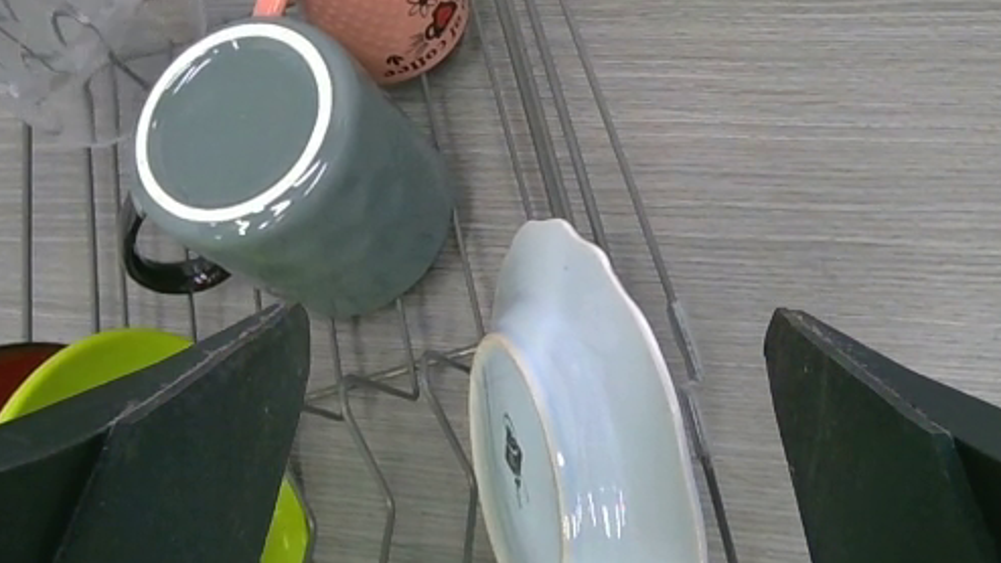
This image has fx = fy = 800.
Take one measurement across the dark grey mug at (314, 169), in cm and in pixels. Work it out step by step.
Real size ≈ 11.7 cm
Opposite edges: (135, 142), (451, 190)
Size in the image = √((451 - 135)² + (190 - 142)²) = 320 px
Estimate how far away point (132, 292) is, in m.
0.364
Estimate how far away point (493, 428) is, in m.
0.253
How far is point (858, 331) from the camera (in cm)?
30.6
